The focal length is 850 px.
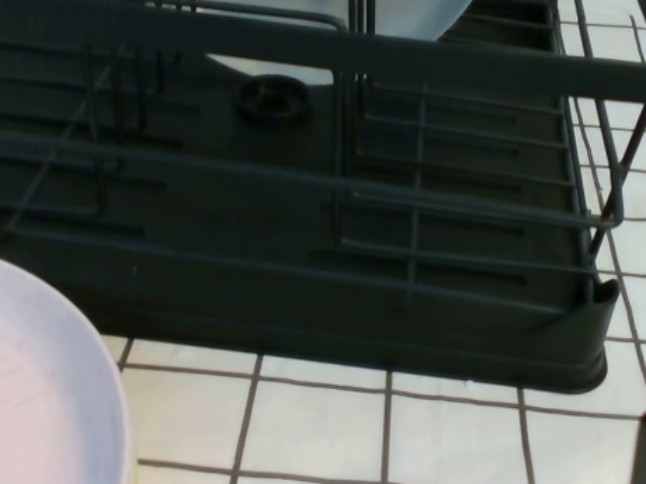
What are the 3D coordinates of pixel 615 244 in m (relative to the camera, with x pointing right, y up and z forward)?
(0.147, -0.001, 0.423)

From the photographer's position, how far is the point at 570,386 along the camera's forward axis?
1.129ft

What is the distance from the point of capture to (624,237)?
42.8cm

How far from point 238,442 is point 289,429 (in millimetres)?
20

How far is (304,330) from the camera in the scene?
0.347 meters

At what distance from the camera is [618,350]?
14.36 inches

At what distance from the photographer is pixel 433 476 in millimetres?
309

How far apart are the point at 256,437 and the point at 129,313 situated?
7.7 centimetres

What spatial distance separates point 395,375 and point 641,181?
0.692 ft

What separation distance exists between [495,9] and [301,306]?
312 mm

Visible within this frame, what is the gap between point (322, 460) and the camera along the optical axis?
31.1 cm

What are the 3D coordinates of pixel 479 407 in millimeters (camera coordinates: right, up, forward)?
(62, -65, 334)

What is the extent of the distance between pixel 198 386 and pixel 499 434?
117mm

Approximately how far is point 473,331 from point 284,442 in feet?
0.287

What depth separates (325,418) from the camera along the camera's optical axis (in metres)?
0.325

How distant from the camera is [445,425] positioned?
0.326m

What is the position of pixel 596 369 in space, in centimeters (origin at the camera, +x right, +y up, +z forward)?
(11.3, -5.3, 35.0)

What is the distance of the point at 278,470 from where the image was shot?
12.06 inches
